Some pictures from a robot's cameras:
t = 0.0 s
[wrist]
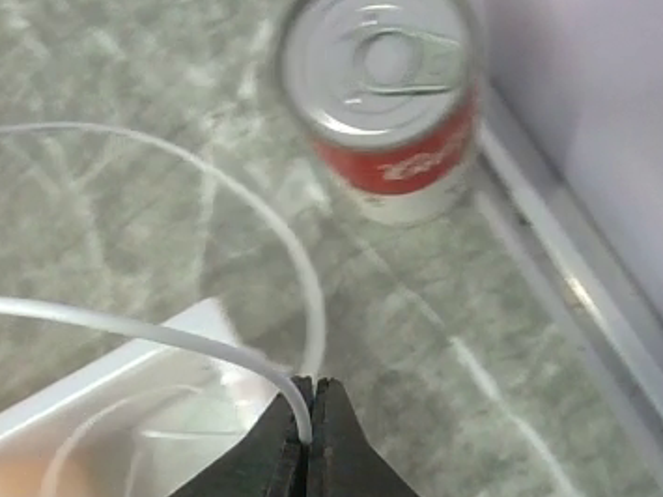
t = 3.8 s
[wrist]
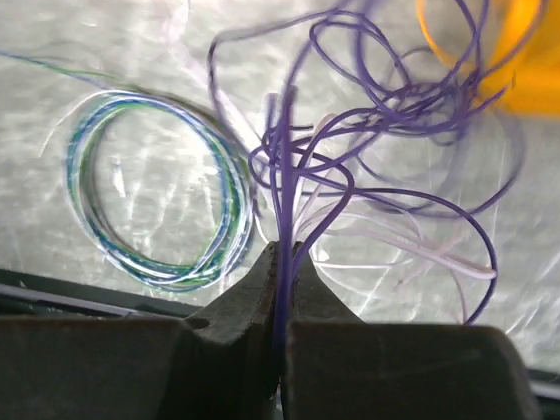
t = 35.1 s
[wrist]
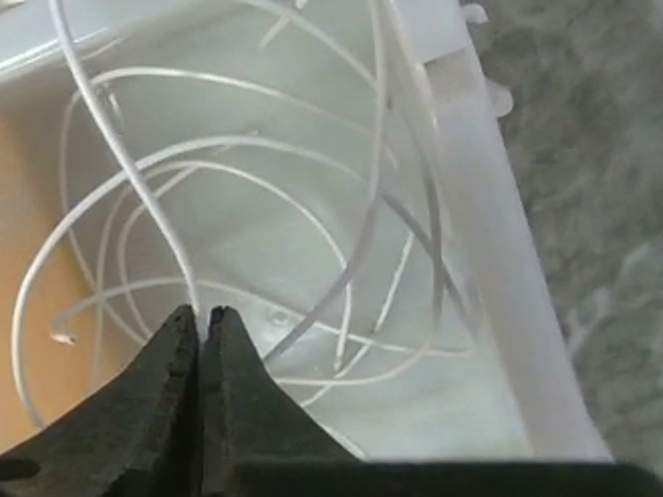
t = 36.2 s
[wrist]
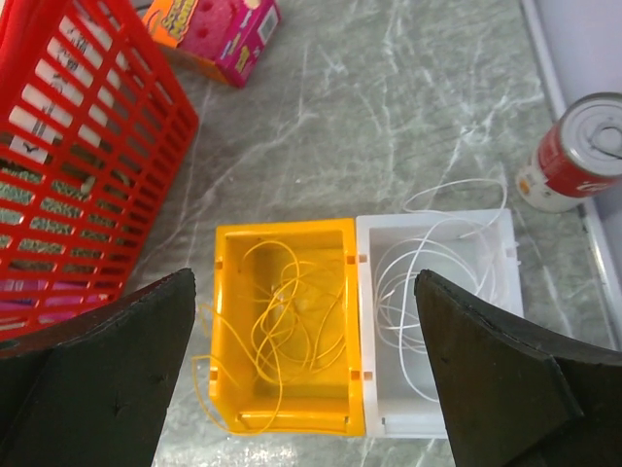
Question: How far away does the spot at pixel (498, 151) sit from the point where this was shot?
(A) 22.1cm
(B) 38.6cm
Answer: B

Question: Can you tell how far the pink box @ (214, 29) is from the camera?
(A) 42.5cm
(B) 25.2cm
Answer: A

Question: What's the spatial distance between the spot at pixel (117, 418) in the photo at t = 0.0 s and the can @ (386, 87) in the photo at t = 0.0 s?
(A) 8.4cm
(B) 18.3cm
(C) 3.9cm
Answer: B

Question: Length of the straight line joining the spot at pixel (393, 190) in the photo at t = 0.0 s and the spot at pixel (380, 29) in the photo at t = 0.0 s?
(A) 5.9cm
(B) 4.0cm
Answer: A

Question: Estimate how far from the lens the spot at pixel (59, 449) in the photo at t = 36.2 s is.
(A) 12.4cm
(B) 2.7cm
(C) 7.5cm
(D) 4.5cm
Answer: C

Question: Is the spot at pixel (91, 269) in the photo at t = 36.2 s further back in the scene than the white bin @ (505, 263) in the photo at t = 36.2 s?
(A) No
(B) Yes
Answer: B

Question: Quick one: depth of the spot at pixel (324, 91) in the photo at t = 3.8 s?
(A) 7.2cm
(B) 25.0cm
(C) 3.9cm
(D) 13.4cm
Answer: B

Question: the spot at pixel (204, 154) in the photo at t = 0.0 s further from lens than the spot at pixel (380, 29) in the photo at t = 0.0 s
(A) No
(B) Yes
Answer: B

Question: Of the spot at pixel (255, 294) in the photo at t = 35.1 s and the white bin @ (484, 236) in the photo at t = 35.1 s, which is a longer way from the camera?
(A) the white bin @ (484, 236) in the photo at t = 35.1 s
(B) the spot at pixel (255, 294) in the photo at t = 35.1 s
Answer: B

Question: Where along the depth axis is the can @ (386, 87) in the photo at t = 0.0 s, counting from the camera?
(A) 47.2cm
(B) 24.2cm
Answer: B

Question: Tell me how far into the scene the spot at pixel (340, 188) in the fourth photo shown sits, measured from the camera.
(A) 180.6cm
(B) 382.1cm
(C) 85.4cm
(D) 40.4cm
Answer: D

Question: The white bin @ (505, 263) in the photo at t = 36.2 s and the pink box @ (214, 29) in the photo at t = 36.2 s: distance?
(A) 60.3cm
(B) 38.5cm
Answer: B

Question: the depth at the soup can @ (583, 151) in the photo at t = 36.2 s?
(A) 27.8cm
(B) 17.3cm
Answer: A

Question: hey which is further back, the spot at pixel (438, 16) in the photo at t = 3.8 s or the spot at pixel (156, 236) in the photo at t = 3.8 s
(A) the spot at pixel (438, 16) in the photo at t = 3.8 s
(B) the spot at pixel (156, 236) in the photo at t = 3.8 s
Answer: B

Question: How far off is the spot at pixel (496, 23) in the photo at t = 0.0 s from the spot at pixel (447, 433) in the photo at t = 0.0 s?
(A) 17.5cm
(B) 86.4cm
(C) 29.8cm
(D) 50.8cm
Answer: A

